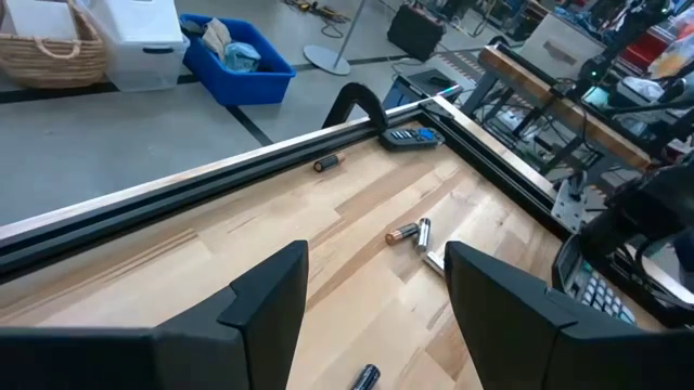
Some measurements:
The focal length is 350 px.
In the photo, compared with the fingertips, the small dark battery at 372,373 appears lower.
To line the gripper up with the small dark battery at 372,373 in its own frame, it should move 0.3 inches right and 6.8 inches down.
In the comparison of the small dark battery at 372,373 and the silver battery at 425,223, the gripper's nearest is the small dark battery.
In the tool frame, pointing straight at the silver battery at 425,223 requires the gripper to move down.
